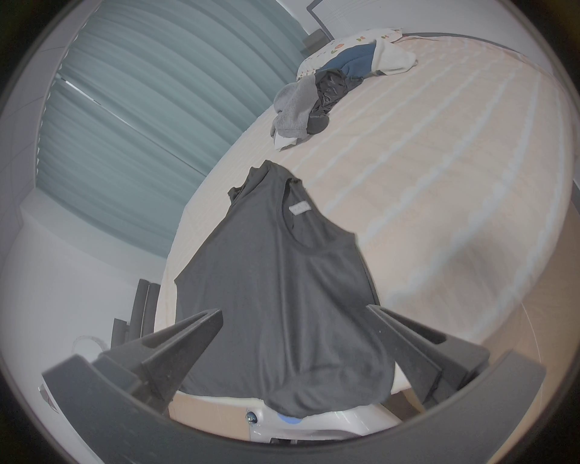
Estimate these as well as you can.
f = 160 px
Operator: Say the depth of the surface at 371,243. In inches, please. A rough figure will do. Return JSON.
Robot: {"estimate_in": 7}
Operator: Is the surface at 208,170 nearer the camera than the surface at 195,144 is? Return JSON.
Robot: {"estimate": false}
Operator: Which is closer: the surface at 284,217, the surface at 348,327? Return JSON.
Robot: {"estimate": "surface at 348,327"}
Operator: Quick check: how far is the surface at 348,327 from the surface at 371,243 in inches? A rough figure will do. Return JSON.
Robot: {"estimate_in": 4}
Operator: Does the surface at 337,351 appear deeper in the image than the surface at 314,94? Return JSON.
Robot: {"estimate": false}
Operator: need distance the surface at 284,217 to the surface at 314,94
In inches, please. A rough figure will do. Return JSON.
Robot: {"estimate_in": 14}
